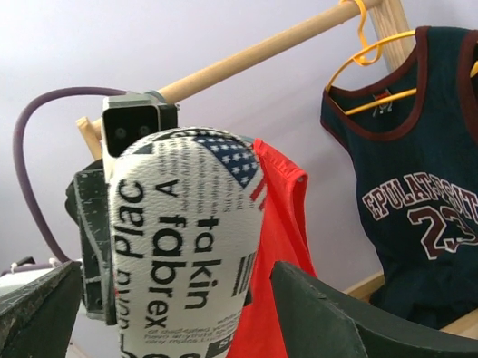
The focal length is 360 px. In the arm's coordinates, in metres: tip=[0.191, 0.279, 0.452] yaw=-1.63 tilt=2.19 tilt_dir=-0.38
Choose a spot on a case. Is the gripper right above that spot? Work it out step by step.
Case: at (180, 255)
Going straight down, the gripper lands at: (191, 296)
Offset right in the image ≈ 0.005 m (as if seen from straight overhead; perspective puts the point's pixel left of the landing spot)
Offset up in the image ≈ -0.014 m (as if seen from straight overhead; perspective puts the point's pixel above the landing spot)
Image right, in the arm's axes = (cos(yaw), sin(yaw)) = (cos(-1.63), sin(-1.63)) = (-0.059, -0.998)
Image up, in the arm's axes = (-sin(yaw), cos(yaw)) = (0.998, -0.059)
Move = offset right * image right + offset up * image up = 0.005 * (-0.059, -0.998) + (-0.014) * (0.998, -0.059) = (-0.014, -0.004) m
New position = tip + move = (0.191, 0.279) + (-0.014, -0.004) = (0.177, 0.275) m
Distance to move = sqrt((-0.014)^2 + (-0.004)^2) = 0.015 m
Lined up (within 0.02 m)? 0.015 < 0.02, so yes
